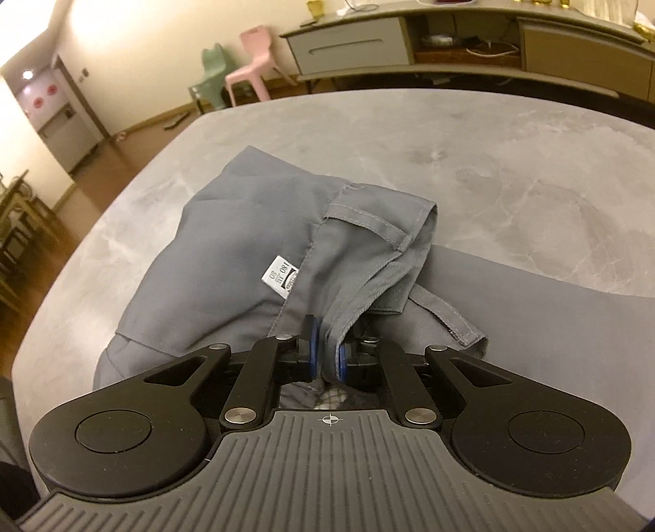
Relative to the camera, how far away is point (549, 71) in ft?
2.600

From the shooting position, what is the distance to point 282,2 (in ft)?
4.277

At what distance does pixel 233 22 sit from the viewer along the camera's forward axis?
1508 mm

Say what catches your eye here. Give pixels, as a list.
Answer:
- white size label (281, 275)
- grey bench (512, 172)
- grey garment (246, 242)

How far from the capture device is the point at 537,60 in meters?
0.779

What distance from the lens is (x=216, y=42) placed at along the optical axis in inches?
66.19

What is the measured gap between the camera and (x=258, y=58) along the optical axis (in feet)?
5.503

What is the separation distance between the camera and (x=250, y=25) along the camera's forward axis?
4.924 ft

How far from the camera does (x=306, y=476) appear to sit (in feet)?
0.152
